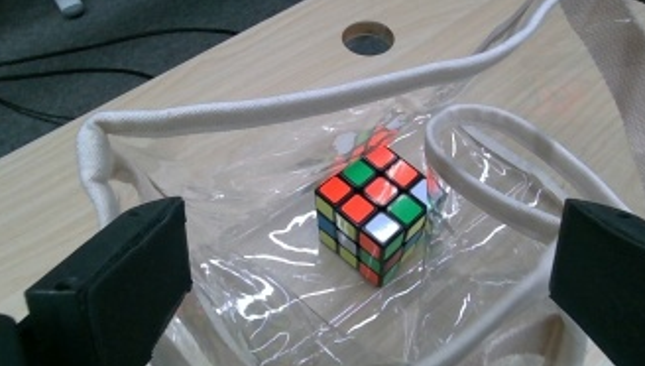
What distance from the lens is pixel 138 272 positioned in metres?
0.072

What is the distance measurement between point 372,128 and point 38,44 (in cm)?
145.0

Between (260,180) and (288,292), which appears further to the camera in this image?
(260,180)

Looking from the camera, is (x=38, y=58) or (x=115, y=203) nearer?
(x=115, y=203)

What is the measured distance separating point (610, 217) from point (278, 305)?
0.732 ft

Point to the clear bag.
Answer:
[292, 337]

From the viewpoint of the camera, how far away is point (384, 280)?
0.276 meters

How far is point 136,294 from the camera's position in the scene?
2.82 inches

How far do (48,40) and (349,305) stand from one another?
5.003 feet

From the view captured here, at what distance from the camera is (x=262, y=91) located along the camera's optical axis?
0.378 m

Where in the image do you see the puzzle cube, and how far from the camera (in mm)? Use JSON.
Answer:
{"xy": [372, 215], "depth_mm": 245}

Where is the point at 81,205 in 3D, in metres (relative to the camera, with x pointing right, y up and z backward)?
(-0.179, -0.017, -0.320)

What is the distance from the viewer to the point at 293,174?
0.330m

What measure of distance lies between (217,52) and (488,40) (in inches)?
10.12

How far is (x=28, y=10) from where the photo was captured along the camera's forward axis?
146.7 centimetres

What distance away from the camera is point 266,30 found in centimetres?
42.1

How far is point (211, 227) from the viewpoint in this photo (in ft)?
1.006

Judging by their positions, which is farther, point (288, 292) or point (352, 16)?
point (352, 16)

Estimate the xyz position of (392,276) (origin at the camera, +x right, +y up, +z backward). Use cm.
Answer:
(4.6, -6.2, -28.0)
